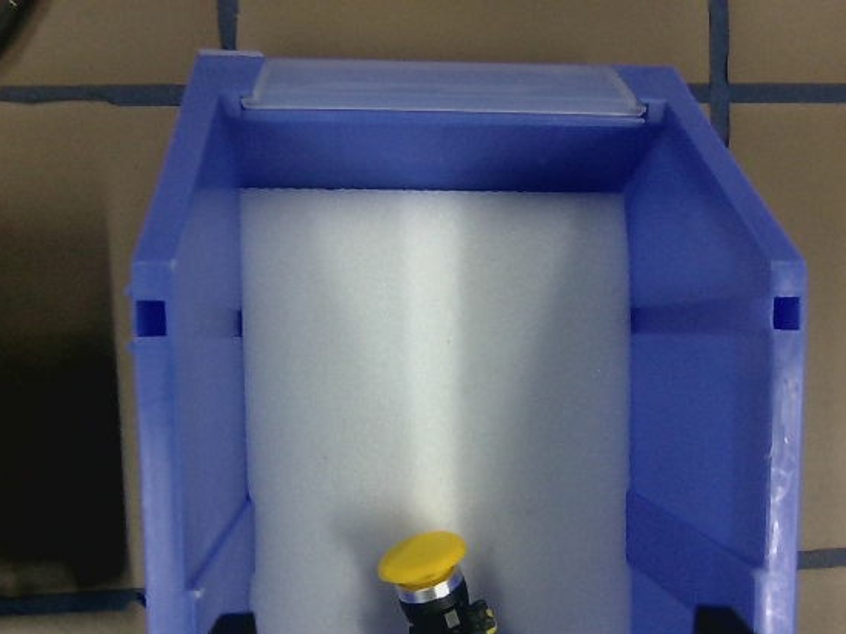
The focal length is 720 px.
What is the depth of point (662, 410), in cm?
29.7
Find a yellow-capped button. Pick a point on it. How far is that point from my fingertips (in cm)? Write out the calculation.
Where the fingertips would meet: pixel (471, 627), depth ≈ 16.0 cm
Yellow-capped button: pixel (423, 560), depth ≈ 30.0 cm
Ahead = object depth - fingertip depth = 30.0 - 16.0 = 14.0 cm
Right of the fingertips ≈ -1.0 cm
Down from the fingertips ≈ 2.3 cm
Distance = √(ahead² + right² + down²) = √(14.0² + (-1.0)² + 2.3²) = 14.2 cm
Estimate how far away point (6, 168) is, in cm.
33.2
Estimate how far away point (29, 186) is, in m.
0.33
